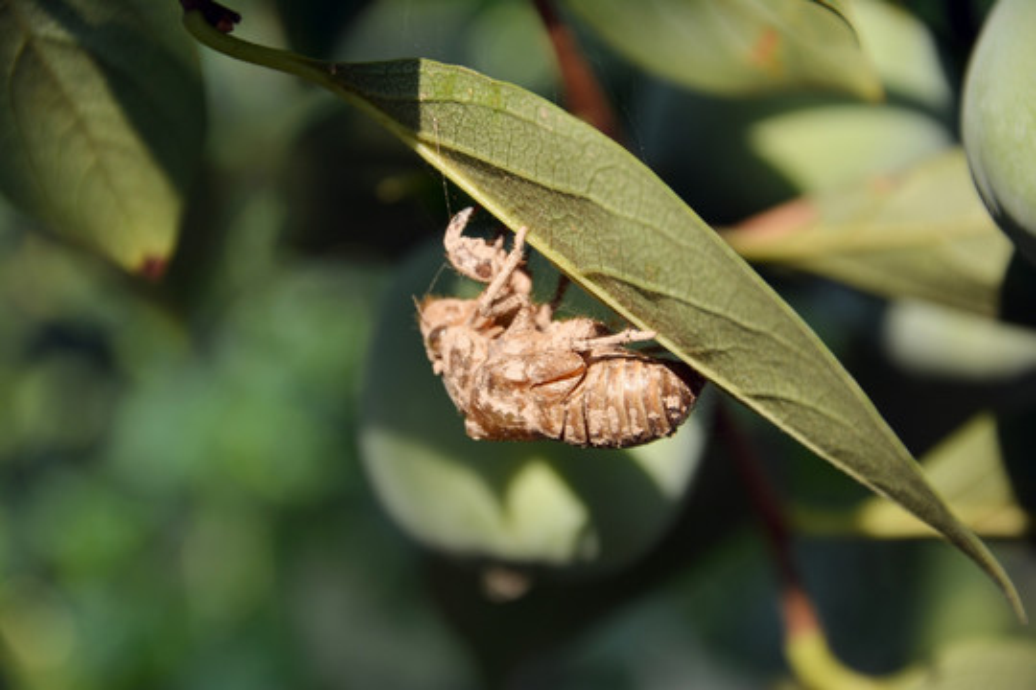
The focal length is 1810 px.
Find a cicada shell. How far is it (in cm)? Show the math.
Position in the image: (545, 363)
Edges: (426, 299), (674, 430)
Size in pixels = √((674 − 426)² + (430 − 299)²) = 280 px
Actual size ≈ 2.5 cm
Distance = focal length × actual size ÷ size in pixels = 1810 × 2.5 ÷ 280 = 16.2 cm
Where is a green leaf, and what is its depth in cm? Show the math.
Position in the image: (630, 253)
Edges: (192, 12), (1021, 610)
Size in pixels = √((1021 − 192)² + (610 − 12)²) = 1022 px
Actual size ≈ 7.5 cm
Distance = focal length × actual size ÷ size in pixels = 1810 × 7.5 ÷ 1022 = 13.3 cm
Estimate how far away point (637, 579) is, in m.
0.22
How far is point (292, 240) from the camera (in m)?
0.23
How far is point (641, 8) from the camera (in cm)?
16.8
